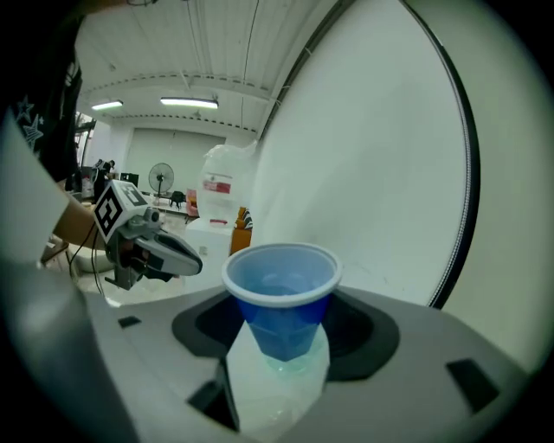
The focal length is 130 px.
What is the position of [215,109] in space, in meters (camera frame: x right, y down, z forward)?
(-1.634, -2.759, 2.499)

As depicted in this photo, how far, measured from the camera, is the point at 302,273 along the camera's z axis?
0.11 m

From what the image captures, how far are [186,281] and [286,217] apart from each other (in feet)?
2.64

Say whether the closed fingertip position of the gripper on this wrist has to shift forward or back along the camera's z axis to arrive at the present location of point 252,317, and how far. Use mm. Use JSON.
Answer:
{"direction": "back", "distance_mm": 28}

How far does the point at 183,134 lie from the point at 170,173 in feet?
4.83

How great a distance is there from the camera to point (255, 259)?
0.361 ft

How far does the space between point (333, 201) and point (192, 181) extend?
449.2cm

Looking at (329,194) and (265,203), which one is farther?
(265,203)

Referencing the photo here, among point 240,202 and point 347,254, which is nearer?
point 347,254

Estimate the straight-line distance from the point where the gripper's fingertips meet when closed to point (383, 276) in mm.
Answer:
206

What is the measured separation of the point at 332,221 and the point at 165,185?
165.62 inches

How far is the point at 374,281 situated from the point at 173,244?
37.0 centimetres

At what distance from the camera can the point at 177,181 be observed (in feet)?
11.23

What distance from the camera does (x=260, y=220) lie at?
1.43 metres

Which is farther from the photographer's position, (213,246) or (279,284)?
(213,246)

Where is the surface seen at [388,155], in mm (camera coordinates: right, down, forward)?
(213, -126, 199)

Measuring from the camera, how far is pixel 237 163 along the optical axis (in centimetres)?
72.2

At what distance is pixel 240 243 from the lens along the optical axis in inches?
74.41

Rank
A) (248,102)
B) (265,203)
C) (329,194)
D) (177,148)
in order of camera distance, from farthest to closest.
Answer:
(177,148) > (248,102) > (265,203) > (329,194)

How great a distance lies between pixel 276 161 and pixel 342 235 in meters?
1.08

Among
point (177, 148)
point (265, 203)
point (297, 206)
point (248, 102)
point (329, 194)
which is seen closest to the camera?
point (329, 194)

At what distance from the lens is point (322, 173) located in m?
0.42

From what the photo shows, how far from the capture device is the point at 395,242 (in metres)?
0.17

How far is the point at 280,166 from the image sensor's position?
1014mm

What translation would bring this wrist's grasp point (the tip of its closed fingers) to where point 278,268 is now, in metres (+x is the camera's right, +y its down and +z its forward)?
(0.005, -0.007, 0.009)

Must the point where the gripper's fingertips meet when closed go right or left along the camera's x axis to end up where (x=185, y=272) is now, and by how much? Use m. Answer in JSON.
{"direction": "left", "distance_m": 0.134}

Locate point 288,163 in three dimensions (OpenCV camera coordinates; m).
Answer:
(0.055, -0.369, 0.816)
